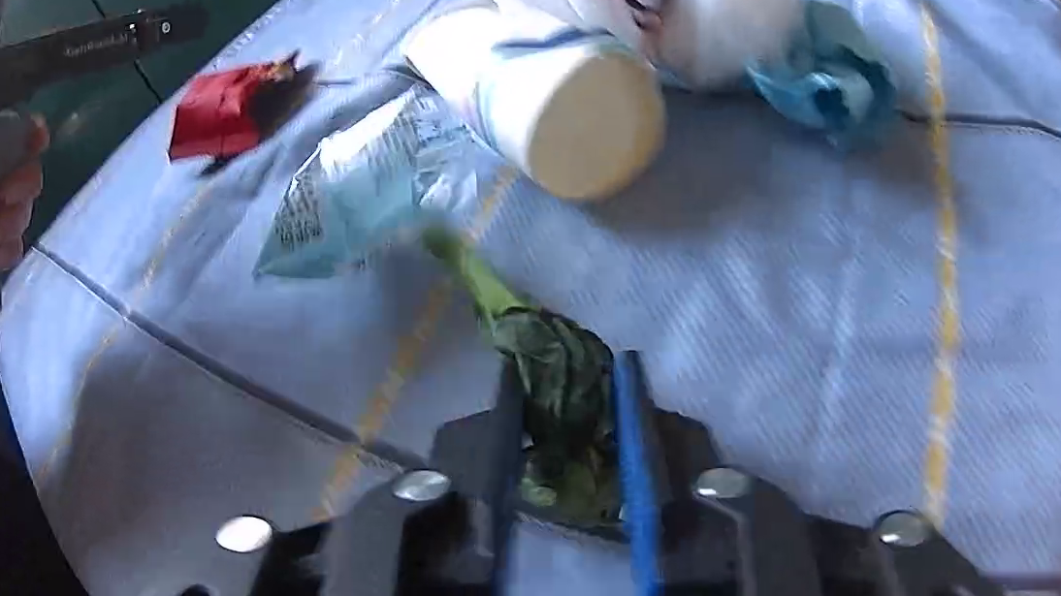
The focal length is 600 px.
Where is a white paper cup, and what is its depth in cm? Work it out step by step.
Location: (564, 101)
Opposite edges: (491, 147), (584, 29)
Size in pixels = √((584 − 491)² + (147 − 29)²) = 150 px
Real size ≈ 4.8 cm
Distance = focal length × real size / size in pixels = 600 × 4.8 / 150 = 19.2 cm
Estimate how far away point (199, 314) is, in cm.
20.9
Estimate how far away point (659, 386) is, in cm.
15.6
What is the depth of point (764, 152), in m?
0.20
